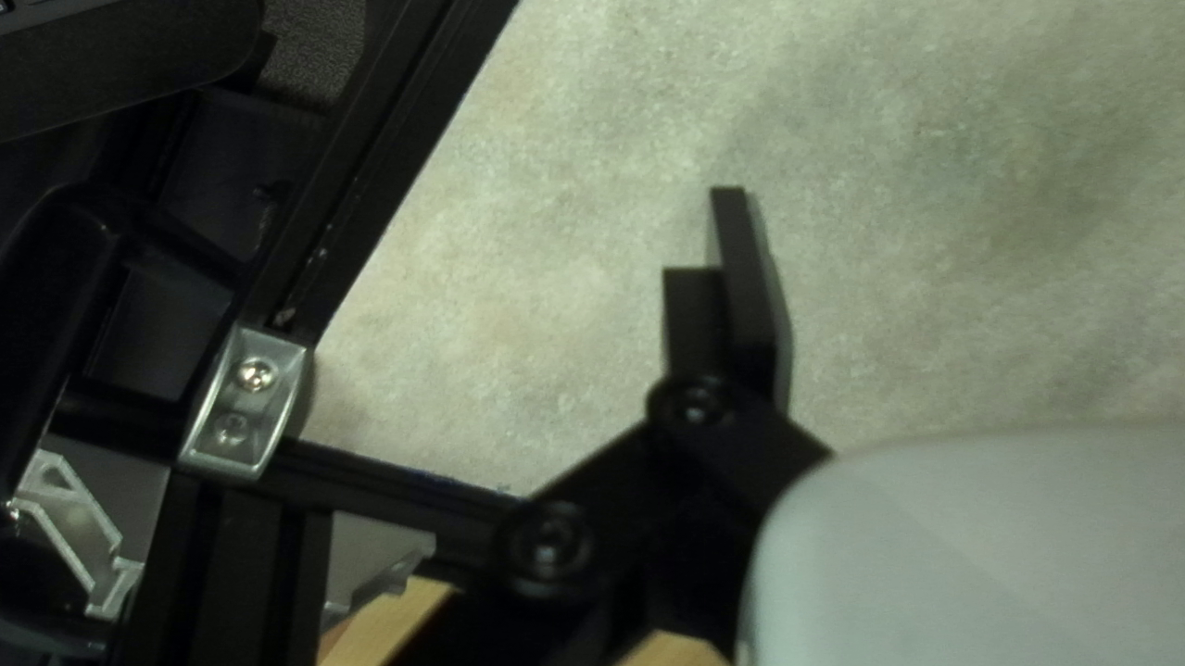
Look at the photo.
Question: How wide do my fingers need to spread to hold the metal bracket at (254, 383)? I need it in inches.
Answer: About 0.8 in, judging by the image.

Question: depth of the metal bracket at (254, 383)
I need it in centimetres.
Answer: 23.9 cm from the camera.

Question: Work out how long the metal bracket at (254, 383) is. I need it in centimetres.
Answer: It's 3.4 cm long.

